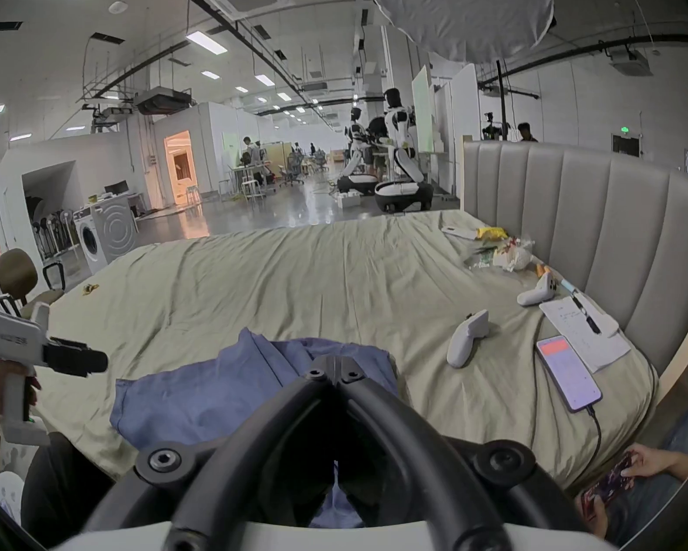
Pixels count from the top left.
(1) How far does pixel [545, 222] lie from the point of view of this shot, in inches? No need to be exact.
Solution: 22 inches
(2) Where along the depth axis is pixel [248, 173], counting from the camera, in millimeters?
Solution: 5726 millimeters
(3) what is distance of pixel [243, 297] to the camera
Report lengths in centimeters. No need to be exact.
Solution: 62 centimeters
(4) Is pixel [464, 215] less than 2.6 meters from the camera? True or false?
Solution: True
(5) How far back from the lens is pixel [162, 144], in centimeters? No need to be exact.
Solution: 567 centimeters
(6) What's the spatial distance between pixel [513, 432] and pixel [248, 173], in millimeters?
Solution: 6734 millimeters
